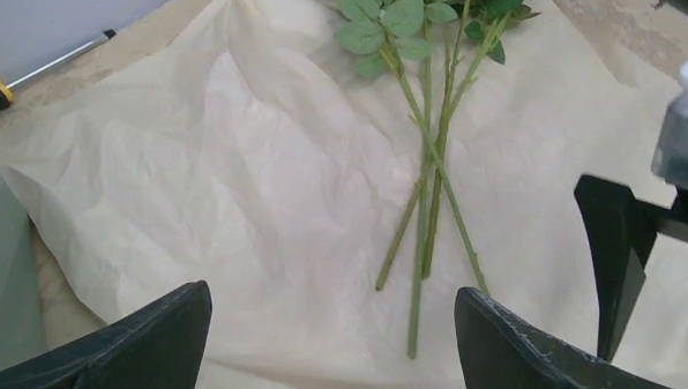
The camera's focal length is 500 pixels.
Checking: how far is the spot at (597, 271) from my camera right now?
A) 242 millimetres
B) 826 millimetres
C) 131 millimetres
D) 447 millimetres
A
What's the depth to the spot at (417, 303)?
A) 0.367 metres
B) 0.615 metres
A
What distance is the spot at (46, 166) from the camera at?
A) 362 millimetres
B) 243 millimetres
A
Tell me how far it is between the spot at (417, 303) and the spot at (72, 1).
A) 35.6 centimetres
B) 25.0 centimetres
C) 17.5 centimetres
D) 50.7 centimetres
A
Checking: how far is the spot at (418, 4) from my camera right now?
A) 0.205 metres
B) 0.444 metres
B
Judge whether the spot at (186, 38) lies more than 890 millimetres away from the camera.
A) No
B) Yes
A
